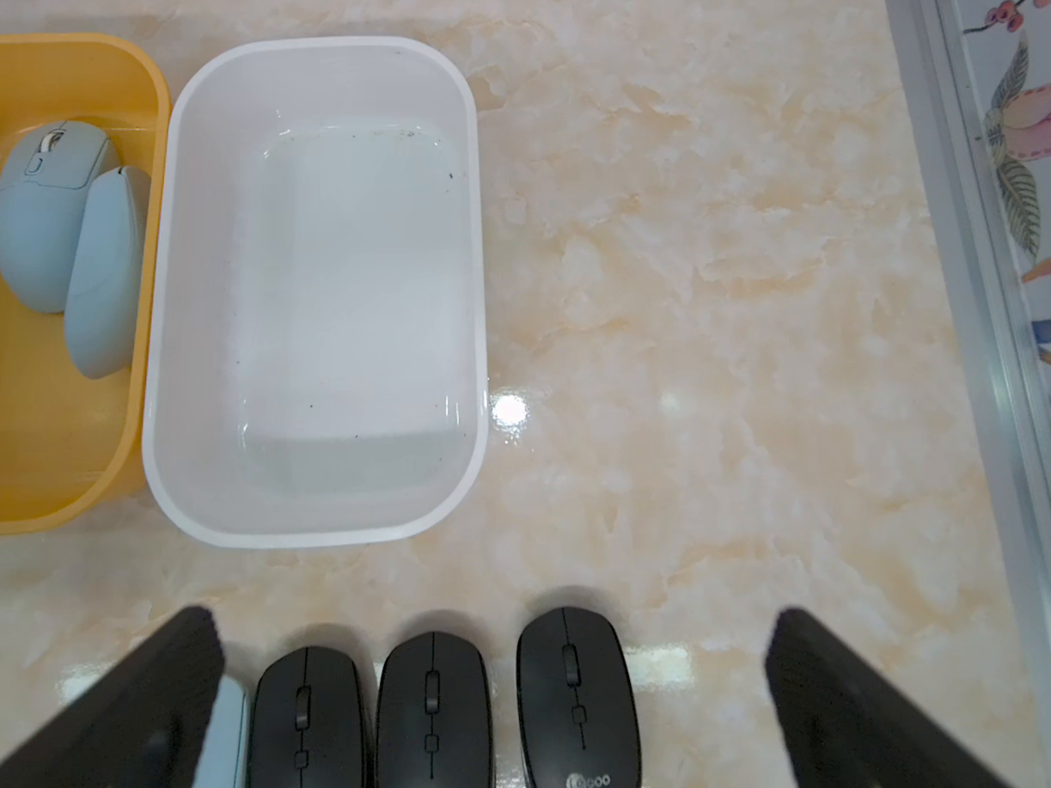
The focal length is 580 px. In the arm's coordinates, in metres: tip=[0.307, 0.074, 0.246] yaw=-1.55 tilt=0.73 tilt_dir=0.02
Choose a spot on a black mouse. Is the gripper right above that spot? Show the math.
Black mouse: at (308, 737)
Spot straight below the gripper: (495, 538)
Gap right in the picture ≈ -0.090 m
Gap up in the picture ≈ -0.084 m
Picture right, in the arm's axes = (cos(yaw), sin(yaw)) = (cos(-1.55), sin(-1.55)) = (0.021, -1.000)
Picture up, in the arm's axes = (-sin(yaw), cos(yaw)) = (1.000, 0.021)
Move = gap right × picture right + gap up × picture up = -0.090 × (0.021, -1.000) + (-0.084) × (1.000, 0.021) = (-0.086, 0.088) m
Goal = tip + move = (0.307, 0.074) + (-0.086, 0.088) = (0.221, 0.162) m
Distance to move = √((-0.086)² + 0.088²) = 0.123 m
Lined up (within 0.02 m)? 0.123 ≥ 0.02, so no
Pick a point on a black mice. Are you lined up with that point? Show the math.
Black mice: at (435, 748)
Spot straight below the gripper: (495, 538)
Gap right in the picture ≈ -0.028 m
Gap up in the picture ≈ -0.086 m
Picture right, in the arm's axes = (cos(yaw), sin(yaw)) = (cos(-1.55), sin(-1.55)) = (0.021, -1.000)
Picture up, in the arm's axes = (-sin(yaw), cos(yaw)) = (1.000, 0.021)
Move = gap right × picture right + gap up × picture up = -0.028 × (0.021, -1.000) + (-0.086) × (1.000, 0.021) = (-0.087, 0.026) m
Goal = tip + move = (0.307, 0.074) + (-0.087, 0.026) = (0.220, 0.100) m
Distance to move = √((-0.087)² + 0.026²) = 0.091 m
Lined up (within 0.02 m)? 0.091 ≥ 0.02, so no
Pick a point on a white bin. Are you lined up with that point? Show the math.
White bin: at (314, 369)
Spot straight below the gripper: (495, 538)
Gap right in the picture ≈ -0.108 m
Gap up in the picture ≈ 0.088 m
Picture right, in the arm's axes = (cos(yaw), sin(yaw)) = (cos(-1.55), sin(-1.55)) = (0.021, -1.000)
Picture up, in the arm's axes = (-sin(yaw), cos(yaw)) = (1.000, 0.021)
Move = gap right × picture right + gap up × picture up = -0.108 × (0.021, -1.000) + 0.088 × (1.000, 0.021) = (0.086, 0.110) m
Goal = tip + move = (0.307, 0.074) + (0.086, 0.110) = (0.393, 0.184) m
Distance to move = √(0.086² + 0.110²) = 0.140 m
Lined up (within 0.02 m)? 0.140 ≥ 0.02, so no
